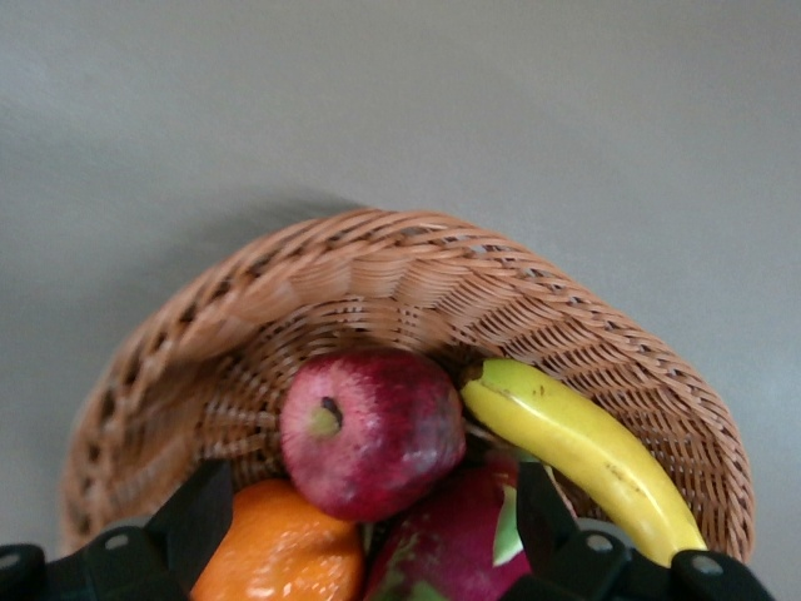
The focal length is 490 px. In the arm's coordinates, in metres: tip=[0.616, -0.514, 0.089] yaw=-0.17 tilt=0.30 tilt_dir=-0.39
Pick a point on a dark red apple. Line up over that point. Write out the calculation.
Dark red apple: pixel (368, 432)
Spot straight below the gripper: (365, 470)
Offset right in the picture ~ 0.002 m
Offset up in the picture ~ 0.013 m
Picture right, in the arm's axes = (cos(yaw), sin(yaw)) = (cos(-0.17), sin(-0.17)) = (0.986, -0.169)
Picture up, in the arm's axes = (-sin(yaw), cos(yaw)) = (0.169, 0.986)
Move = offset right * picture right + offset up * picture up = 0.002 * (0.986, -0.169) + 0.013 * (0.169, 0.986) = (0.004, 0.012) m
New position = tip + move = (0.616, -0.514) + (0.004, 0.012) = (0.620, -0.502) m
Length of the move = sqrt(0.004**2 + 0.012**2) = 0.013 m
Already lined up (within 0.02 m)? 0.013 < 0.02, so yes
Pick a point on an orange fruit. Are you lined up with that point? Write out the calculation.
Orange fruit: pixel (280, 551)
Spot straight below the gripper: (365, 470)
Offset right in the picture ~ -0.032 m
Offset up in the picture ~ -0.036 m
Picture right, in the arm's axes = (cos(yaw), sin(yaw)) = (cos(-0.17), sin(-0.17)) = (0.986, -0.169)
Picture up, in the arm's axes = (-sin(yaw), cos(yaw)) = (0.169, 0.986)
Move = offset right * picture right + offset up * picture up = -0.032 * (0.986, -0.169) + (-0.036) * (0.169, 0.986) = (-0.038, -0.030) m
New position = tip + move = (0.616, -0.514) + (-0.038, -0.030) = (0.578, -0.544) m
Length of the move = sqrt((-0.038)**2 + (-0.030)**2) = 0.048 m
Lined up (within 0.02 m)? 0.048 >= 0.02, so no
